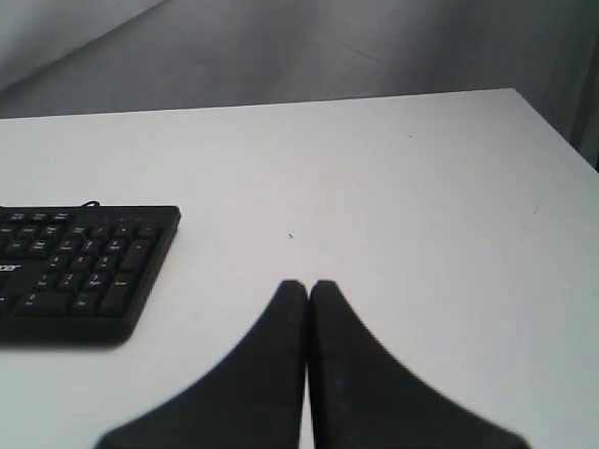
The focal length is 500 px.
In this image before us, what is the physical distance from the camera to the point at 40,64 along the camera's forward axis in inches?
29.64

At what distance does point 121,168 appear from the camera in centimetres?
49.6

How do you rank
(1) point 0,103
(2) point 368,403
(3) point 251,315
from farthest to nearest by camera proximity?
(1) point 0,103 → (3) point 251,315 → (2) point 368,403

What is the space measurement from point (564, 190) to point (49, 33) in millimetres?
700

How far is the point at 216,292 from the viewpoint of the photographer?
350mm

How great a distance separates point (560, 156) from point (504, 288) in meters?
0.201

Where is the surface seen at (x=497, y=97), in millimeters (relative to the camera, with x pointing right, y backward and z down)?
(231, -585, -147)

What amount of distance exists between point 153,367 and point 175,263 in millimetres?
92

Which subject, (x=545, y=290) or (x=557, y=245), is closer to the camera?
(x=545, y=290)

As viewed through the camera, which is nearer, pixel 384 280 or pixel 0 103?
pixel 384 280

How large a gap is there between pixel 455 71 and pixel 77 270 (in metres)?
0.619

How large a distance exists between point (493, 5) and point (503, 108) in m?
0.228

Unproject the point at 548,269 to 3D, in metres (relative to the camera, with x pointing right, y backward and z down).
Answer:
(0.172, -0.352, 0.031)

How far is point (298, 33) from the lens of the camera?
72.5 centimetres

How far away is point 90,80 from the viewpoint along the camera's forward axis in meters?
0.769

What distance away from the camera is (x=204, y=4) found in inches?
27.63

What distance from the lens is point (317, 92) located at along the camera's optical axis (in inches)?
30.68

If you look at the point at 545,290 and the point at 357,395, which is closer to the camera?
the point at 357,395

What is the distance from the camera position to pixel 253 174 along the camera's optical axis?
1.556ft

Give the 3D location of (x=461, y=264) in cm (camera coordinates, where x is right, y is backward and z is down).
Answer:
(11.4, -36.0, 2.9)

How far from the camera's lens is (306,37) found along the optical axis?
0.729 meters

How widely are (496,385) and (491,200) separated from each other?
184mm

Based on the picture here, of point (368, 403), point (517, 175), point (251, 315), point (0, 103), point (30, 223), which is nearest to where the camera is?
point (368, 403)
